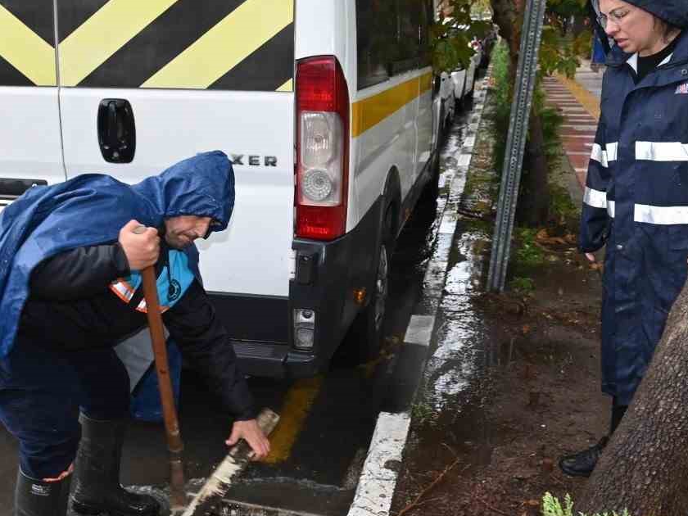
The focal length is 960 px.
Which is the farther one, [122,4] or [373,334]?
[373,334]

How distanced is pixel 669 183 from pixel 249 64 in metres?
1.59

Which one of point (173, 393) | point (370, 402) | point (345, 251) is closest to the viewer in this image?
point (173, 393)

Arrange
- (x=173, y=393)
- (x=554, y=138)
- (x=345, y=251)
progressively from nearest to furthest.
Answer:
(x=173, y=393)
(x=345, y=251)
(x=554, y=138)

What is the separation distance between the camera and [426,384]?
4.95 m

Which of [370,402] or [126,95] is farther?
[370,402]

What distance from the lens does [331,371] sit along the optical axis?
533 cm

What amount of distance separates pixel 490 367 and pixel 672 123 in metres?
2.14

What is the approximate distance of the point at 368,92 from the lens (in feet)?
13.8

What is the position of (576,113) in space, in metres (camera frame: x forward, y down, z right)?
(19.07, -2.81, 4.51)

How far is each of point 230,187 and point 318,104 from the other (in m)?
0.91

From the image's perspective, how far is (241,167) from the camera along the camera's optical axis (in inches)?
149

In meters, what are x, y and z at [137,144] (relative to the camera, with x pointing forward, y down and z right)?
(3.85, -0.46, -0.84)

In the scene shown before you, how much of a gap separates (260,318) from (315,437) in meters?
0.86

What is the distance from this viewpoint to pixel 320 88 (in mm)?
3626

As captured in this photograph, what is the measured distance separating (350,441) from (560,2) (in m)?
3.79

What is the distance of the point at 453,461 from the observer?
13.3 ft

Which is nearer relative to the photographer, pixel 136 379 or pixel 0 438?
pixel 136 379

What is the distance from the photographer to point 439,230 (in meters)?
8.67

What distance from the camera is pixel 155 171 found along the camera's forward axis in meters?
3.87

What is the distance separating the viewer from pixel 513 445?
13.8 ft

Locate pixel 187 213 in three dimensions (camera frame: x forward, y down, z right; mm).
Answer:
(2757, -129, -454)

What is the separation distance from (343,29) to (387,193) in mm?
1495
